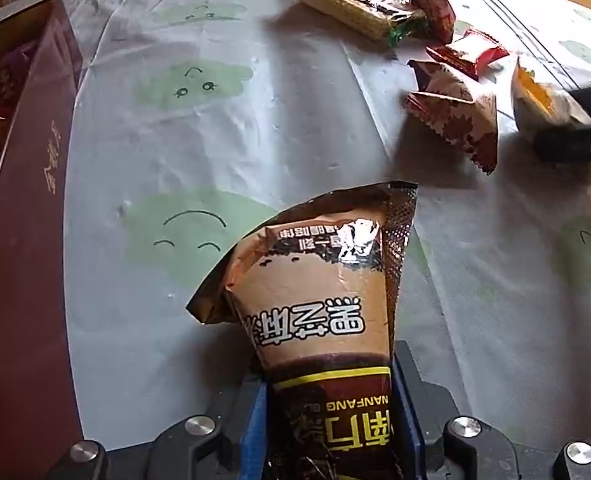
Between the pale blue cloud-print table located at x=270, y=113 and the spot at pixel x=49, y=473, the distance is 17.2 centimetres.
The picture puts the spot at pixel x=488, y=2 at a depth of 30.1 centimetres.
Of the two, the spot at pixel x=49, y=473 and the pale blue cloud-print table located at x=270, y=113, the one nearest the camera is the spot at pixel x=49, y=473.
